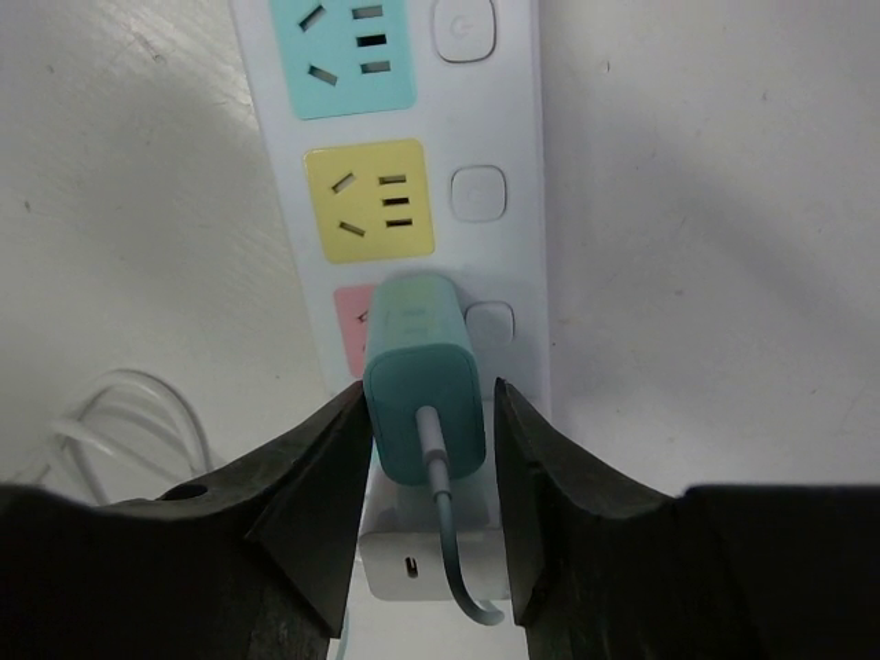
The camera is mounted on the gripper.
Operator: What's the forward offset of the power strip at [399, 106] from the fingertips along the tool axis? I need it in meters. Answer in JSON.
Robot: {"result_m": 0.053}
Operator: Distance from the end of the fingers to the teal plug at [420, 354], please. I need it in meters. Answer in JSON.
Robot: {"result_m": 0.026}
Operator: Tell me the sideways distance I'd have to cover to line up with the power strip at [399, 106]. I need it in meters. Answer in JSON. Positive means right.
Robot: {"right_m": -0.009}
